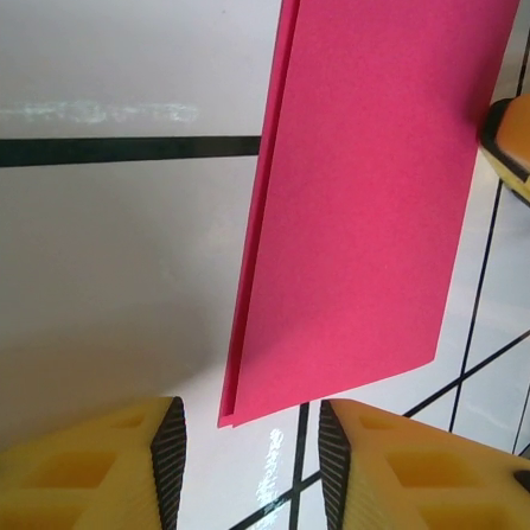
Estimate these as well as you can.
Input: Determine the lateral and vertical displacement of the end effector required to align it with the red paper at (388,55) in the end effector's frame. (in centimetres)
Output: Move the gripper 3.3 cm right and 6.4 cm up.
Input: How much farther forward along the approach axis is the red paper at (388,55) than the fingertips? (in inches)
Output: I'd say 2.1 in.
